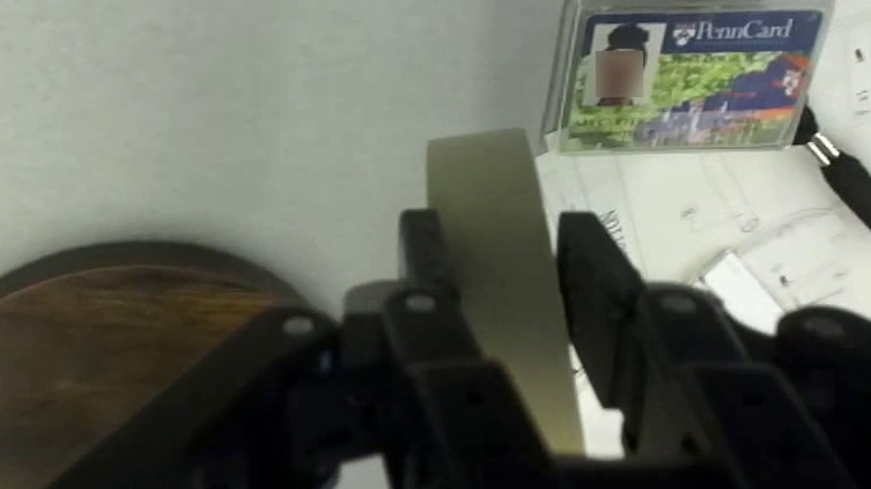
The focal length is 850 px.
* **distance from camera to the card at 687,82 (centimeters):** 31.2
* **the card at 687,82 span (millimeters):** 91
